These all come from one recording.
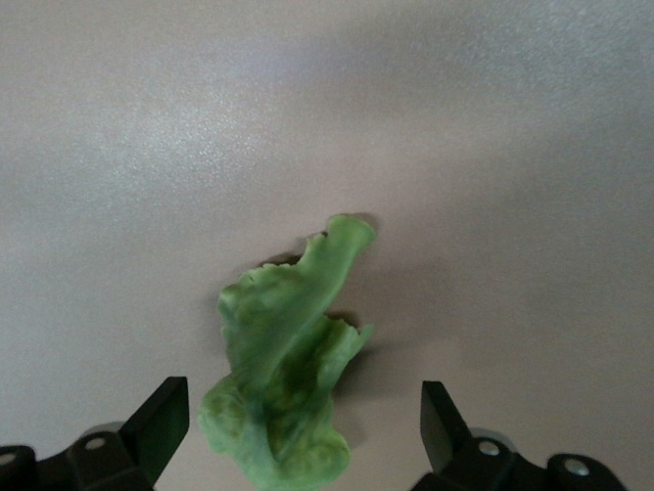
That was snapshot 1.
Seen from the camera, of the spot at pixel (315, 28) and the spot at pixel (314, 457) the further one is the spot at pixel (314, 457).
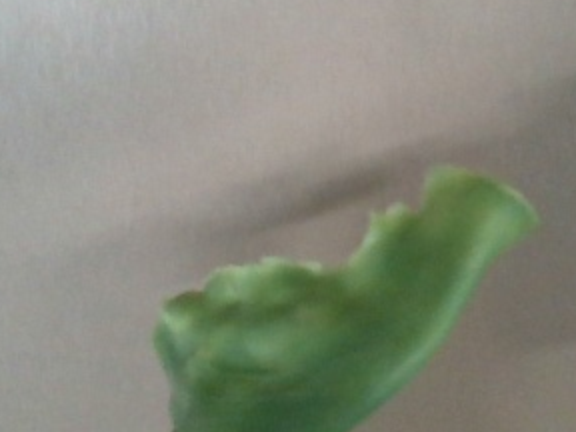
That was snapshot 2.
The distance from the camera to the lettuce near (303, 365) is 12 cm.
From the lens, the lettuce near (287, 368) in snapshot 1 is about 15 cm away.
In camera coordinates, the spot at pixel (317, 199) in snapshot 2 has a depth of 19 cm.
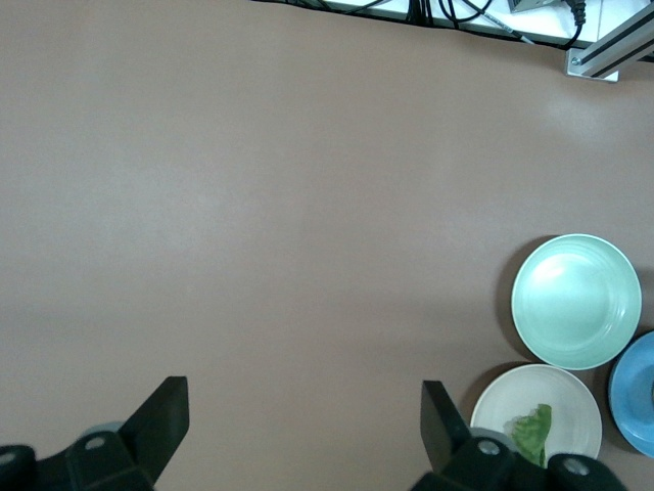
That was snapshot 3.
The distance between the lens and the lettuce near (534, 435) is 55 cm.
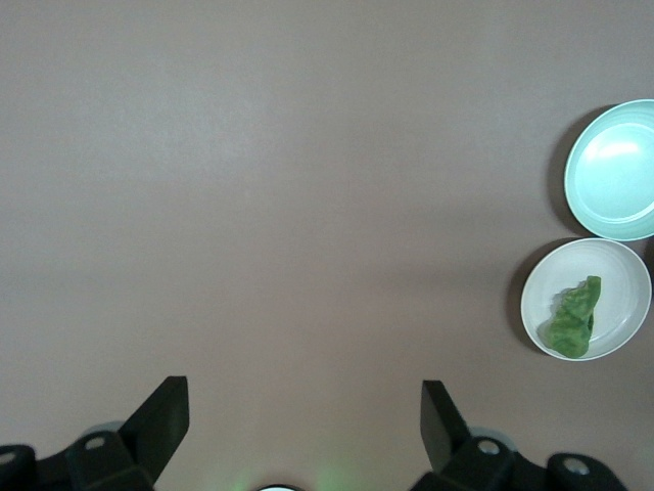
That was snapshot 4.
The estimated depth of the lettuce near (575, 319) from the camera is 60 cm.
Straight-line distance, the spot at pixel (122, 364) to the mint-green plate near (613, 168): 82 cm.
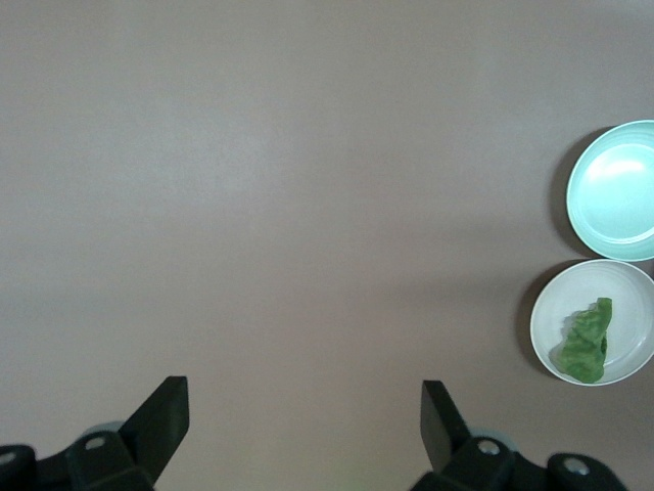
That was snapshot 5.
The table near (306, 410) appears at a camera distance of 65 cm.
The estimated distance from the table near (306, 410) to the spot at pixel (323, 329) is 14 cm.
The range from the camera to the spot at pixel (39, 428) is 67 cm.
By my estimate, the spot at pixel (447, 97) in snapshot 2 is 17 cm from the camera.
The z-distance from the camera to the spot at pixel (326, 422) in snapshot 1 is 17 cm.
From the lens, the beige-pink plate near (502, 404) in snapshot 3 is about 58 cm away.
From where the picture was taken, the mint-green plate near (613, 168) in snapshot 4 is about 58 cm away.
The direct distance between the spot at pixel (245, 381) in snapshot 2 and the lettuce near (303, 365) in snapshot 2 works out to 1 cm.
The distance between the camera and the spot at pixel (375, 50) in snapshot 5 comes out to 56 cm.
